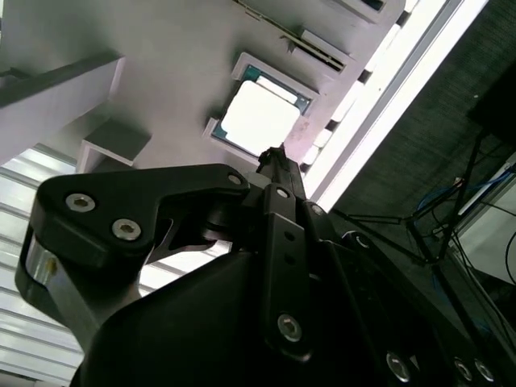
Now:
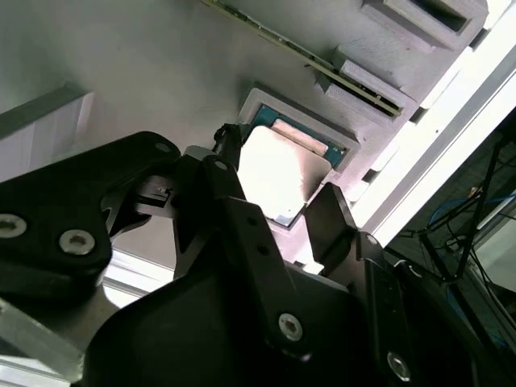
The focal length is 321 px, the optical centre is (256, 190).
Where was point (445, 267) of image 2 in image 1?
[429, 251]
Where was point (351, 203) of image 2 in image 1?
[319, 149]
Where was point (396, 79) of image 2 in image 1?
[346, 48]
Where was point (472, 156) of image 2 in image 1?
[455, 148]
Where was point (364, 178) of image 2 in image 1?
[327, 127]
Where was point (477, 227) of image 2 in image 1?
[458, 213]
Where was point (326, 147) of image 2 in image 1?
[295, 98]
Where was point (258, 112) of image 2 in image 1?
[246, 70]
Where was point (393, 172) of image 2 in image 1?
[349, 123]
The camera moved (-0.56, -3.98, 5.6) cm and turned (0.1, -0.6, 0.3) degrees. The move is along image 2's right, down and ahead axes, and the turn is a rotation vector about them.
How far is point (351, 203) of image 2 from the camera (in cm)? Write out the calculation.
Match in image 1: (319, 149)
Lens distortion: small
Corrected for the turn = (319, 149) rotated by (-0.1, 0.6, -0.3) degrees = (322, 149)
Shift in y = 149 − 203 = -54 px
Pixels from centre = 149 − 190 = -41 px
Depth = (focal length × move down − pixels from centre × move ahead) ÷ shift = (321 × (-3.98) − (-41) × 5.6) ÷ (-54) = (-1277.58 − (-229.6)) ÷ (-54) = -1047.98 ÷ (-54) = 19.4 cm
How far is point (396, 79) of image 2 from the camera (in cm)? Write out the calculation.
Match in image 1: (346, 48)
Lens distortion: small
Corrected for the turn = (346, 48) rotated by (-0.1, 0.6, -0.3) degrees = (349, 48)
Shift in x = 349 − 396 = -47 px
Pixels from centre = 349 − 256 = 93 px
Depth = (focal length × move right − pixels from centre × move ahead) ÷ shift = (321 × (-0.56) − 93 × 5.6) ÷ (-47) = (-179.76 − 520.8) ÷ (-47) = -700.56 ÷ (-47) = 14.9 cm
